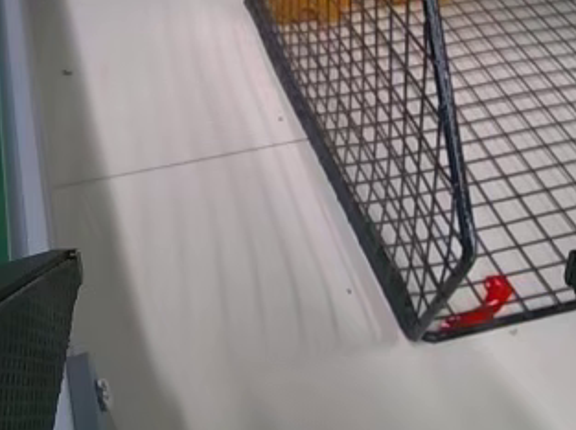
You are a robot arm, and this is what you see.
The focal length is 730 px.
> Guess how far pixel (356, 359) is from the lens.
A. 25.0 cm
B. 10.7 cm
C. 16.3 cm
A.
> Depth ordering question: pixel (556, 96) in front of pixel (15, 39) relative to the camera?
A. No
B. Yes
A.
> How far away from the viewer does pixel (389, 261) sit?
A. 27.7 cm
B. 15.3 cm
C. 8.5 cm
A.
